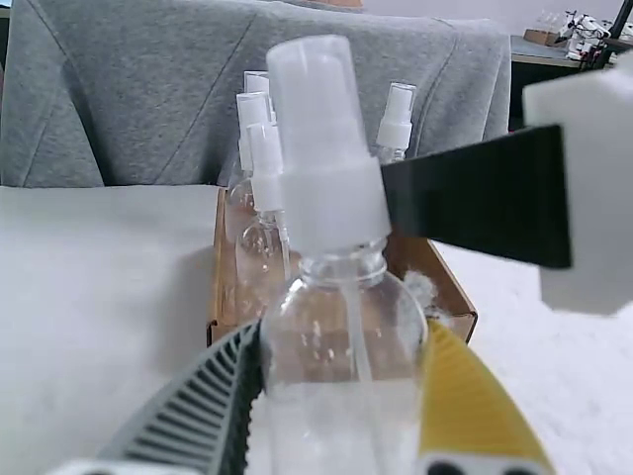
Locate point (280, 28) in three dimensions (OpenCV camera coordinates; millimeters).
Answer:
(-37, -204, 435)

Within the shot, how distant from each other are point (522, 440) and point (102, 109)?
50.1 centimetres

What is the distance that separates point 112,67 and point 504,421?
47.4 centimetres

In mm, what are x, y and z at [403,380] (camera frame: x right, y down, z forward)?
(20, 34, 107)

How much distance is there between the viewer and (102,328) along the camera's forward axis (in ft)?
1.066

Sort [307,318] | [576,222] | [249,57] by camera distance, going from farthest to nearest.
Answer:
[249,57], [307,318], [576,222]

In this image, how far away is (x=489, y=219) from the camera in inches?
3.33

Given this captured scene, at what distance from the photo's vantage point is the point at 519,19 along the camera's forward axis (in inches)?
97.65

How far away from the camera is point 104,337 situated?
0.317m

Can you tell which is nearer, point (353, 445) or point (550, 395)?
point (353, 445)

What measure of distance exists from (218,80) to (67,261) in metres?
0.226

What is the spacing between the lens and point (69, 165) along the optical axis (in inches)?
19.19

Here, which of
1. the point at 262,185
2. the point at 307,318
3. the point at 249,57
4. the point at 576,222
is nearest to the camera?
the point at 576,222

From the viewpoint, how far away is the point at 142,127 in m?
0.484

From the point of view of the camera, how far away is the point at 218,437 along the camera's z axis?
8.4 centimetres

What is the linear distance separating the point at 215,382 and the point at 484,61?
529 mm

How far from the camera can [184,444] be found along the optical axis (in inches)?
3.17

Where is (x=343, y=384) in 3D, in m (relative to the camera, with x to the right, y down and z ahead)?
(0.006, 0.034, 0.105)

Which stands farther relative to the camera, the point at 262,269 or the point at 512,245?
the point at 262,269

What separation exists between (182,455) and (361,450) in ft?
0.159

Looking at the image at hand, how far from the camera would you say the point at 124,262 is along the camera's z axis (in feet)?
1.286

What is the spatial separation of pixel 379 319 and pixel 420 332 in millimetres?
13
